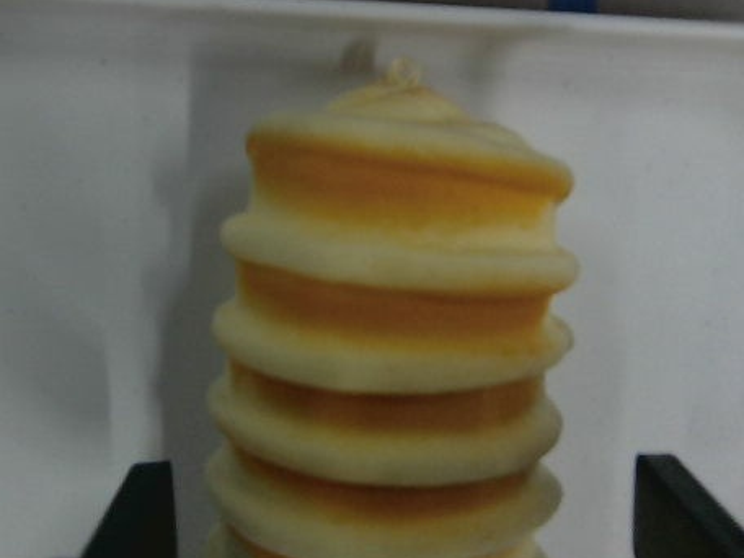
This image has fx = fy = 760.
From the fingertips, the distance to the tray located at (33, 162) comes to 10.0 centimeters.
